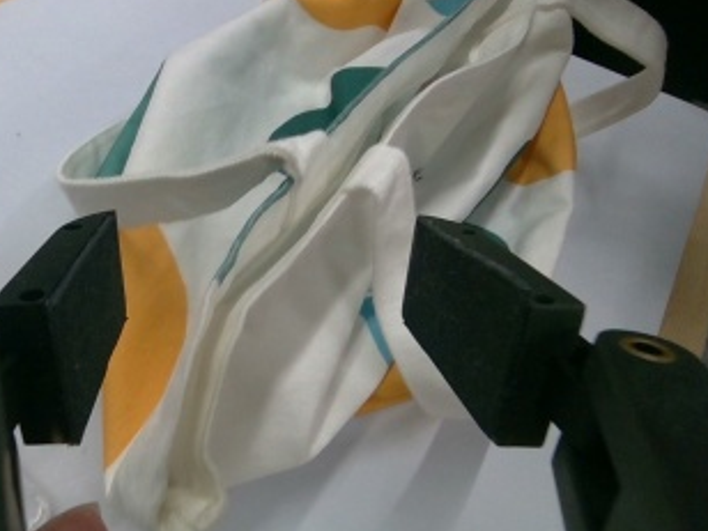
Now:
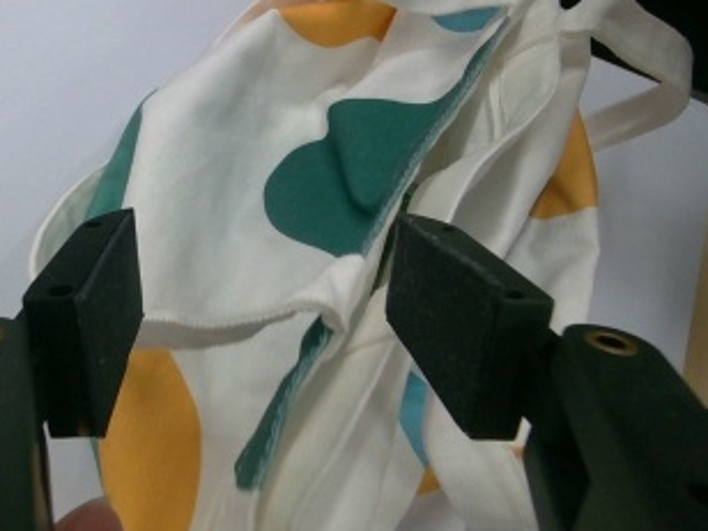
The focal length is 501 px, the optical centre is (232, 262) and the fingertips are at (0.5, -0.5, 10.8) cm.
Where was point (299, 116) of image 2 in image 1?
[308, 89]
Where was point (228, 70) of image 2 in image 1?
[243, 34]
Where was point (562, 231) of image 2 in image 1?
[540, 192]
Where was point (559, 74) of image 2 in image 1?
[537, 43]
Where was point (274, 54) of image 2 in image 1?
[286, 30]
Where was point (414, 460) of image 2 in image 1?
[378, 356]
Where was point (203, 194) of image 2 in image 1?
[211, 134]
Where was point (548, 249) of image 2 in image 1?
[527, 208]
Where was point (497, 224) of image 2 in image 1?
[471, 172]
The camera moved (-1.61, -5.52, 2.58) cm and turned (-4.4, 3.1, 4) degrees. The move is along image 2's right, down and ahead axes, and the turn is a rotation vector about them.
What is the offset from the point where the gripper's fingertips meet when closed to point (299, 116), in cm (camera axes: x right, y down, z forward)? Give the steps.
Match in image 1: (308, 89)
Lens distortion: small
Without the rotation = (308, 89) rotated by (4.4, -3.1, -4) degrees = (268, 42)
Shift in y = 42 - 116 = -74 px
Pixels from centre = 42 - 262 = -220 px
Depth = (focal length * move down - pixels from centre * move ahead) / shift = (501 * (-5.52) - (-220) * 2.58) / (-74) = (-2765.52 - (-567.6)) / (-74) = -2197.92 / (-74) = 29.7 cm
Right of the camera = (x - centre x) * depth / focal length = (299 - 232) * 29.7 / 501 = 4.0 cm
Down from the camera = (y - centre y) * depth / focal length = (116 - 262) * 29.7 / 501 = -8.7 cm
Offset = (right, down, depth) - fingertips = (4.0, -8.7, 29.7) - (0.5, -0.5, 10.8) = (3.5, -8.2, 18.9) cm
Between the fingers? no
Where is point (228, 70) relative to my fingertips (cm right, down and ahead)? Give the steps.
Match in image 1: (243, 34)
Lens distortion: small
Without the rotation = (243, 34) rotated by (4.4, -3.1, -4) degrees = (198, -14)
Shift in y = -14 - 70 = -84 px
Pixels from centre = -14 - 262 = -276 px
Depth = (focal length * move down - pixels from centre * move ahead) / shift = (501 * (-5.52) - (-276) * 2.58) / (-84) = (-2765.52 - (-712.08)) / (-84) = -2053.44 / (-84) = 24.4 cm
Right of the camera = (x - centre x) * depth / focal length = (228 - 232) * 24.4 / 501 = -0.2 cm
Down from the camera = (y - centre y) * depth / focal length = (70 - 262) * 24.4 / 501 = -9.4 cm
Offset = (right, down, depth) - fingertips = (-0.2, -9.4, 24.4) - (0.5, -0.5, 10.8) = (-0.7, -8.9, 13.6) cm
Between the fingers? no
